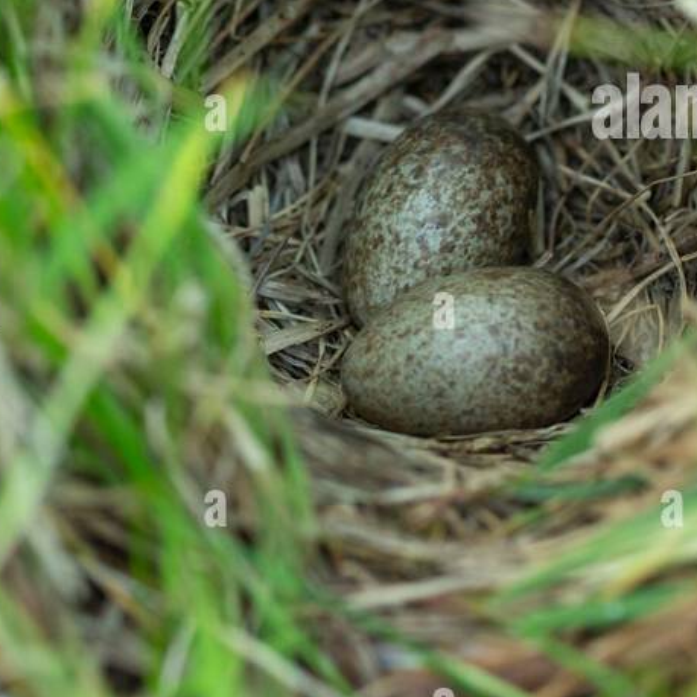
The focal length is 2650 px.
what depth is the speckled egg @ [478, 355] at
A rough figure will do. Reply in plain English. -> It's 221 millimetres away.
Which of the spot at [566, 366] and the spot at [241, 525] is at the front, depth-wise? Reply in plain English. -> The closer one is the spot at [241, 525].
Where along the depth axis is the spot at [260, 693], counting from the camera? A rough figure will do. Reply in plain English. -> Its depth is about 163 millimetres.
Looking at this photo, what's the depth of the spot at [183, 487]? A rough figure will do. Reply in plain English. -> Roughly 165 millimetres.
